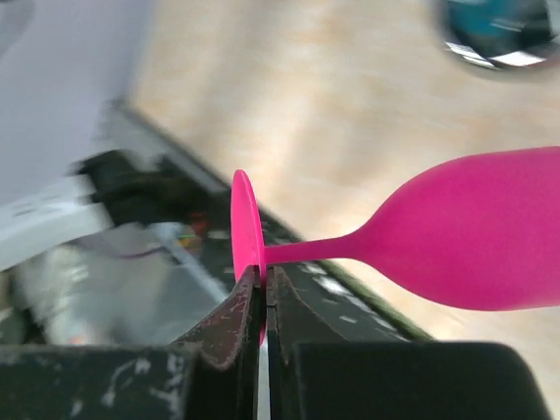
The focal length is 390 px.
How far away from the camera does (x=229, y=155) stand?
0.51 metres

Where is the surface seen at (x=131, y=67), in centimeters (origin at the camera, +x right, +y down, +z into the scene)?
(-26.6, -25.7, 69.1)

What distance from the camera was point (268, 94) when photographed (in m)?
0.46

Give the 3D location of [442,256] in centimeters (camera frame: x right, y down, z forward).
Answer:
(5.8, 1.7, 13.7)

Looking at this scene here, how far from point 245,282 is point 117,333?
68.0 centimetres

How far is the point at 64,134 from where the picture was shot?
2.269 feet

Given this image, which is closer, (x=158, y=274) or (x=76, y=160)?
(x=158, y=274)

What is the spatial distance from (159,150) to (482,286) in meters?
0.56

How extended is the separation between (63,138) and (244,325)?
735 millimetres

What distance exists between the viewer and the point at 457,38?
1.023 feet

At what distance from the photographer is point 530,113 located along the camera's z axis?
0.954 ft

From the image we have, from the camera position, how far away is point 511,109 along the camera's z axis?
29.9cm

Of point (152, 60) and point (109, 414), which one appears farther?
point (152, 60)

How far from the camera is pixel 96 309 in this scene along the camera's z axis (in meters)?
0.76

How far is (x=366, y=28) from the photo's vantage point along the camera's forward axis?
38.0cm

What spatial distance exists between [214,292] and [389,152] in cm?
29.8

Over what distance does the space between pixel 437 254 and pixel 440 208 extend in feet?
0.06

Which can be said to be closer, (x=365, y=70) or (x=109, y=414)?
(x=109, y=414)

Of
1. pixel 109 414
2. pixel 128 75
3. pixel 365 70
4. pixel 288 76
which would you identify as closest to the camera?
pixel 109 414

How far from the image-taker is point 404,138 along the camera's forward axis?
0.35 meters

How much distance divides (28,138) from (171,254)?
334 millimetres

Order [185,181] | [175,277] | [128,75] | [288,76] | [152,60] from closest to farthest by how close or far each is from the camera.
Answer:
[288,76] → [185,181] → [175,277] → [152,60] → [128,75]

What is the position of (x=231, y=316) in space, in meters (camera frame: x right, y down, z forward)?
(-0.012, 0.026, 0.092)
